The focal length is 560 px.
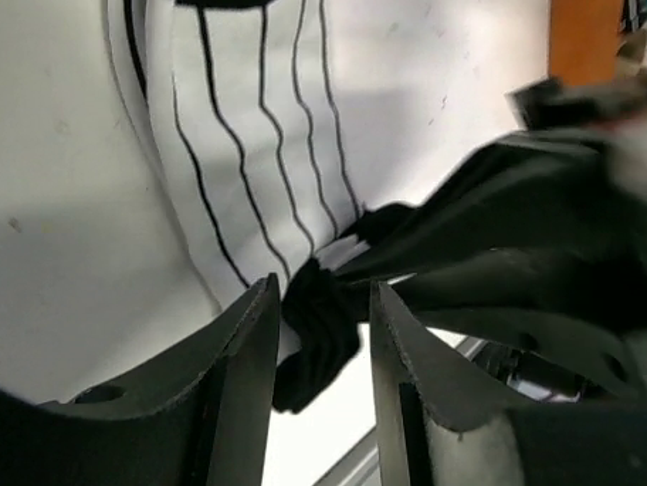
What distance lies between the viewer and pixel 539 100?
0.172 metres

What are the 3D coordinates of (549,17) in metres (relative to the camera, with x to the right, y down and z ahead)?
(0.170, -0.169, 0.403)

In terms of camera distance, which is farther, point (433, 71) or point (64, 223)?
point (433, 71)

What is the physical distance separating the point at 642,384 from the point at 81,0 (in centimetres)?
15.0

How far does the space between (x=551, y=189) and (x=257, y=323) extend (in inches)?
2.62

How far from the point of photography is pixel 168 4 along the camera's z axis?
0.462 feet

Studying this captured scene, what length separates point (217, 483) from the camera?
0.077 meters

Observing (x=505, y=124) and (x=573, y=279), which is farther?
(x=505, y=124)

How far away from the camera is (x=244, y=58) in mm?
168

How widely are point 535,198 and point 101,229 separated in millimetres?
107

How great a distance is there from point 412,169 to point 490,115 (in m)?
0.105

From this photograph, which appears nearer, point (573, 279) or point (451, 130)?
point (573, 279)

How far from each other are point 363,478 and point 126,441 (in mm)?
302

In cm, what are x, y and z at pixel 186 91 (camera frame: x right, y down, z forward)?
(-3.8, -4.2, 15.5)

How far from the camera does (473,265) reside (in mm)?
181

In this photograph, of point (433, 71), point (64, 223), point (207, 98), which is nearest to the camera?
point (64, 223)

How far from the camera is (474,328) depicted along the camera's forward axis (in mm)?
167

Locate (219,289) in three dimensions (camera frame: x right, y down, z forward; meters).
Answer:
(-0.034, 0.015, 0.183)

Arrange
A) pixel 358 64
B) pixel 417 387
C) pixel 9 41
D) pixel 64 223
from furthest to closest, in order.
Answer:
pixel 358 64 > pixel 64 223 > pixel 9 41 > pixel 417 387

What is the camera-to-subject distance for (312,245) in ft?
0.680

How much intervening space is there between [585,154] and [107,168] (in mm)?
113

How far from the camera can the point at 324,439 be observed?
275 mm

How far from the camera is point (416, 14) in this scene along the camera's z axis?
246 mm
